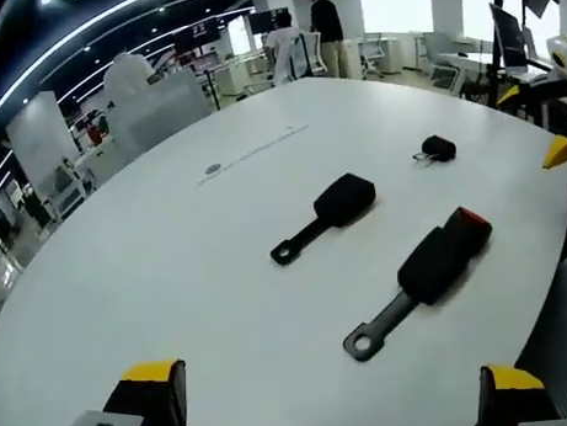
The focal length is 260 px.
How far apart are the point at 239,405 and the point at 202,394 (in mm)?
43

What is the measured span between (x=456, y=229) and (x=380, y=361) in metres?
0.158

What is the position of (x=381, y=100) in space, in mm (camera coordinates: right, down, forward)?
(258, -321, 640)

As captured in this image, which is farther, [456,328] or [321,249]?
[321,249]

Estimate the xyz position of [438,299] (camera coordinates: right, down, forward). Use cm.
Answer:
(14.5, 8.1, 20.5)

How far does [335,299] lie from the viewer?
0.793 feet

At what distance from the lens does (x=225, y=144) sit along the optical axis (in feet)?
2.118

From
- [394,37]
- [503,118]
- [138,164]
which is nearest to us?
[503,118]

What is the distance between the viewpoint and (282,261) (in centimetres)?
29.4

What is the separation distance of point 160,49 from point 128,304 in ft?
17.391

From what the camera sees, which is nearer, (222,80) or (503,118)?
(503,118)

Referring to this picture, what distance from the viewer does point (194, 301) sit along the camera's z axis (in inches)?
11.50

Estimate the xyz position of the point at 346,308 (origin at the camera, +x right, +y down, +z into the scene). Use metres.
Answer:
(0.058, 0.091, 0.231)

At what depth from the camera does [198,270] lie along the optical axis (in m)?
0.330

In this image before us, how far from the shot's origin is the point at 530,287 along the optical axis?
0.169m

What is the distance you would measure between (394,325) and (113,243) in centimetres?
53.7

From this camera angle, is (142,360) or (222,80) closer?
(142,360)

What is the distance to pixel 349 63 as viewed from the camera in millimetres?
3152

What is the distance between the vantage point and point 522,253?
20.1 centimetres

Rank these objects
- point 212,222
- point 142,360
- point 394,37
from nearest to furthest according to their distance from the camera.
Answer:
point 142,360 → point 212,222 → point 394,37

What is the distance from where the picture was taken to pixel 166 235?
16.37 inches

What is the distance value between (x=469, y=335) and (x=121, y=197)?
2.633 feet

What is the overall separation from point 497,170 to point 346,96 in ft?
1.708
